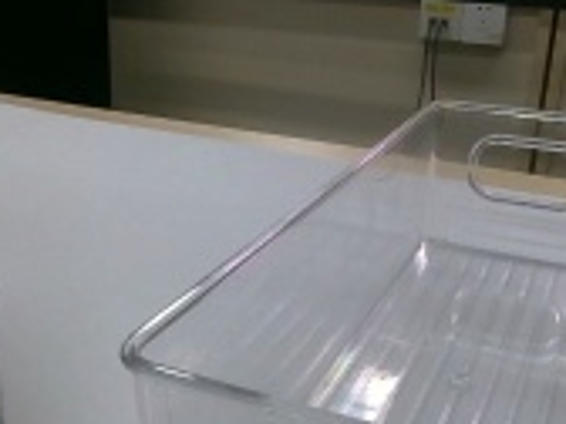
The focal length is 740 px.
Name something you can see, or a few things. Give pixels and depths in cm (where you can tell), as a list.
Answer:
- oval handle cutout (533,173)
- bin (288,260): 21.7 cm

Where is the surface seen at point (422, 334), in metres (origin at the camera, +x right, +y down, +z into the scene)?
(0.056, 0.050, 0.291)

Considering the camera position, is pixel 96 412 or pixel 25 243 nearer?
pixel 96 412

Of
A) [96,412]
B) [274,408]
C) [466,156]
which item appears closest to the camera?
[274,408]

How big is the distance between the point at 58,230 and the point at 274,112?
1376mm

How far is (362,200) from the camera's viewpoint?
0.27 meters

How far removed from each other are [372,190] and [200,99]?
1.57m

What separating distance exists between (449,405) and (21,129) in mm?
432

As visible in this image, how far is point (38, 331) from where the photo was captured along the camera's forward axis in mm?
296

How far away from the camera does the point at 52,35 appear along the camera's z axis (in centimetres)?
148.8

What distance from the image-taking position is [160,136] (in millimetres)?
551

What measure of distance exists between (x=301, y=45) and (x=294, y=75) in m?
0.07

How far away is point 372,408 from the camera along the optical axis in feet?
0.81

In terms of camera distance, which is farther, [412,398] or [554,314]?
[554,314]

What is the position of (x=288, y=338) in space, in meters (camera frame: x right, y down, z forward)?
(0.002, 0.040, 0.228)

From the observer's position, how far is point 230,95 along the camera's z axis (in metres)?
1.77

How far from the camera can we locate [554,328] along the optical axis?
0.29 m

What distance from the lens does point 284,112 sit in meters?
1.73
